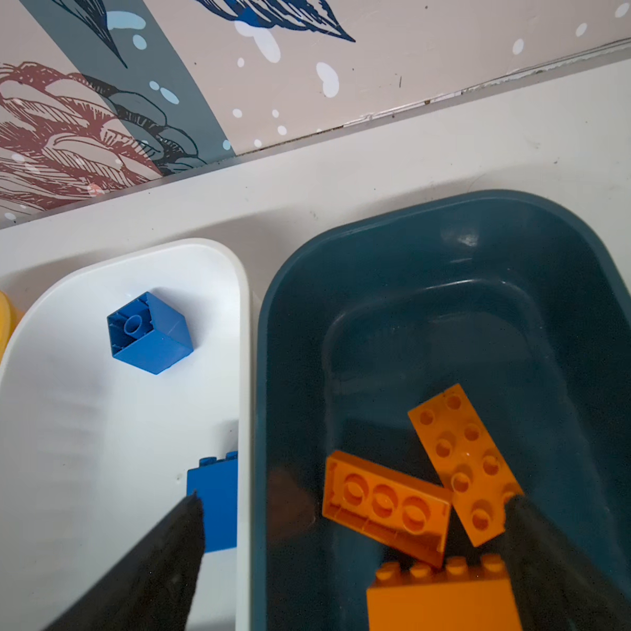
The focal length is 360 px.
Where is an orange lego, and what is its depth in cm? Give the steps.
Pixel: (393, 507)
Opposite edges: (324, 486), (447, 530)
Span in pixels = sqrt((447 - 324)^2 + (530 - 486)^2) = 131 px
Physical span: about 6.5 cm
Distance = focal length * physical span / span in pixels = 360 * 6.5 / 131 = 17.9 cm
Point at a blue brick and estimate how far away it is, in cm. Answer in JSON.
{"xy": [214, 478], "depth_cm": 18.8}
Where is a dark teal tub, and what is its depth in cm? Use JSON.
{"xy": [469, 290], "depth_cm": 22.2}
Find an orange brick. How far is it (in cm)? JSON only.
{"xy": [459, 599], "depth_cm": 14.5}
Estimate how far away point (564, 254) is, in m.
0.17
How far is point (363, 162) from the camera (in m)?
0.30
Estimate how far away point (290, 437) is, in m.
0.18
